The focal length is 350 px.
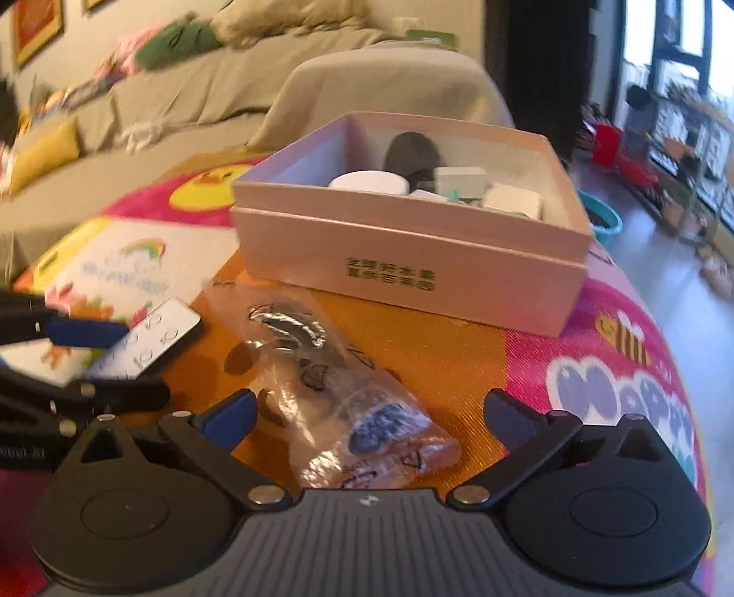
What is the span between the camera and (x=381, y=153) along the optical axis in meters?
0.331

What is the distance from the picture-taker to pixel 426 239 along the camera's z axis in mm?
163

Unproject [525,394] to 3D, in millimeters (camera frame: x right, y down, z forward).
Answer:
(77, 46, 151)

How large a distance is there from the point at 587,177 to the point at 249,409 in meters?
2.484

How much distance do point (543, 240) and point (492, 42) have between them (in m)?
0.677

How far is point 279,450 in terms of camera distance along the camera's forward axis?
5.30 inches

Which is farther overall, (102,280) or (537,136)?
(537,136)

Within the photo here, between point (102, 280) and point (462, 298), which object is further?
point (102, 280)

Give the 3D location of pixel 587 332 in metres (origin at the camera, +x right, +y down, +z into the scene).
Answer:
(0.133, 0.019, 0.179)

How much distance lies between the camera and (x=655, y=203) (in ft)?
5.136

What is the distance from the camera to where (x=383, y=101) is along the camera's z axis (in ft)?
1.270

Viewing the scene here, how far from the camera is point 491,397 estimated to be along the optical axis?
11.3 centimetres

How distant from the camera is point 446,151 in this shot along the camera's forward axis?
1.014 feet

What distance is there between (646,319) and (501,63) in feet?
2.203

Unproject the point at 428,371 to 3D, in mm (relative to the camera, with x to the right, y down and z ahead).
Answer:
(30, 36, 165)

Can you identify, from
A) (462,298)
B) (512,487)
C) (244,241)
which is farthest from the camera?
(244,241)

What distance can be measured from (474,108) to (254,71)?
34.08 inches

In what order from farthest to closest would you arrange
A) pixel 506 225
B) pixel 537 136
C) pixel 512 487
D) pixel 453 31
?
pixel 453 31
pixel 537 136
pixel 506 225
pixel 512 487

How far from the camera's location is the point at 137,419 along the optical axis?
0.457 feet

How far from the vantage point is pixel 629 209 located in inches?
61.67

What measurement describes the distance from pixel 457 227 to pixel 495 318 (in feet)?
0.189

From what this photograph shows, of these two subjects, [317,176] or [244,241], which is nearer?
[244,241]

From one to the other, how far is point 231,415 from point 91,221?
0.394 metres
